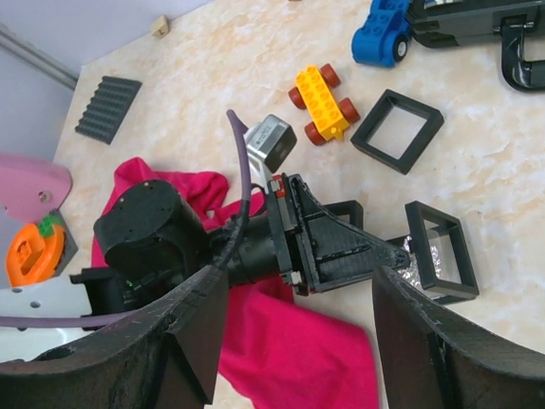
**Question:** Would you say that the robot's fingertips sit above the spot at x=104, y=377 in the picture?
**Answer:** yes

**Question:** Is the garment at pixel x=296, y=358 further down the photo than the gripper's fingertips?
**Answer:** yes

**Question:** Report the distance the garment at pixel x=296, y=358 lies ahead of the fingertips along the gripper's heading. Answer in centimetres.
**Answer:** ~6.8 cm

